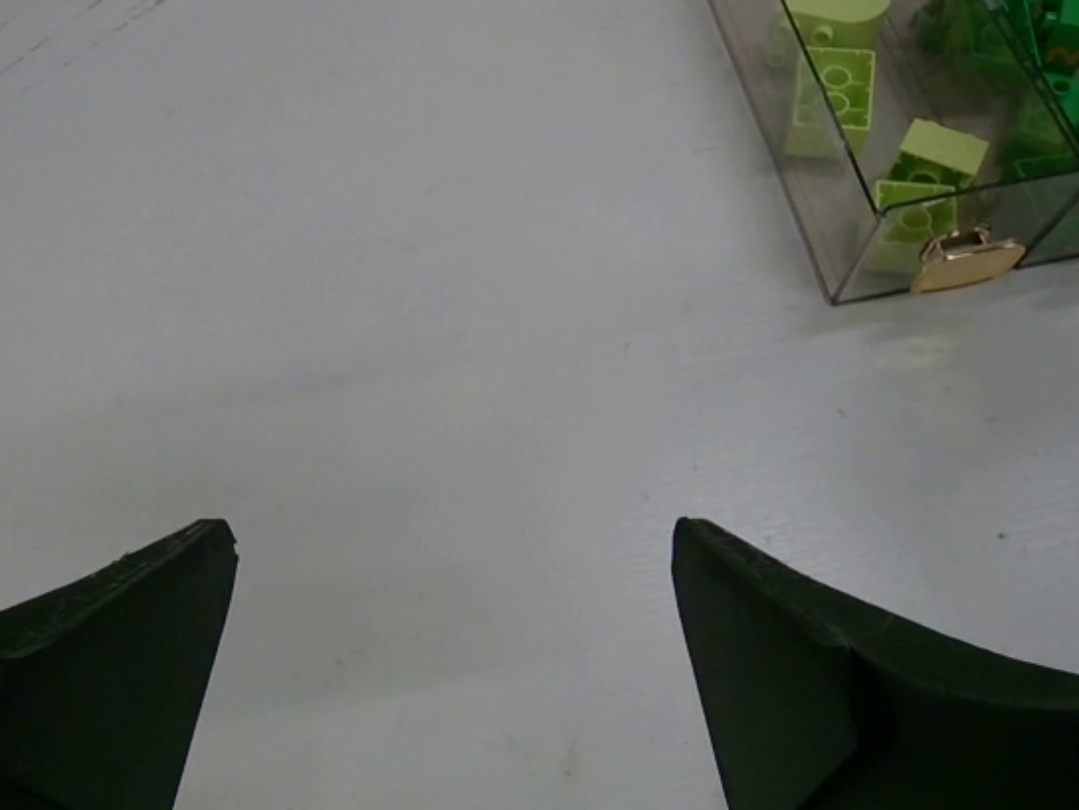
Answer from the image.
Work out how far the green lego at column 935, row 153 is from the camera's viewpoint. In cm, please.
32.2
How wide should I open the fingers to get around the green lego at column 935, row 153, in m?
0.023
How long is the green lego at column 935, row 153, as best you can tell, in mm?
32
